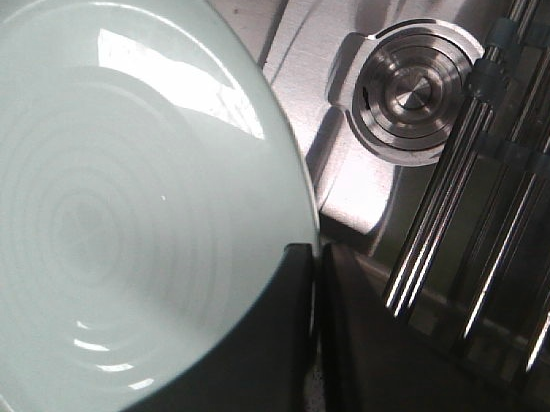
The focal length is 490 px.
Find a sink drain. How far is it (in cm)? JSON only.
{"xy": [407, 94], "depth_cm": 46.6}
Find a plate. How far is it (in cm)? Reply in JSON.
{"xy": [156, 192], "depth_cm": 14.2}
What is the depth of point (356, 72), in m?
0.48
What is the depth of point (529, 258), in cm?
40.9
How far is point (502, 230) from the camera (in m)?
0.38
